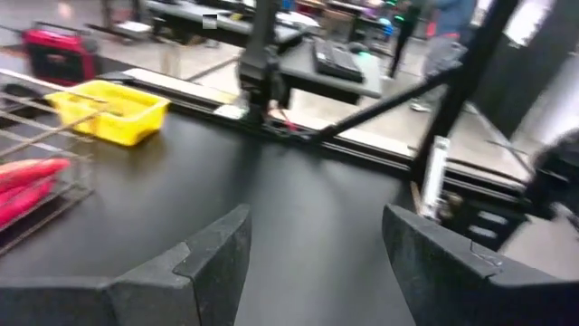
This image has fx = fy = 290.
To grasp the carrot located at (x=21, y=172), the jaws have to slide left.
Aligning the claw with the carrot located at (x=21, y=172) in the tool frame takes 322 mm left and 65 mm down.
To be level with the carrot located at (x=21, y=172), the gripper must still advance 212 mm.
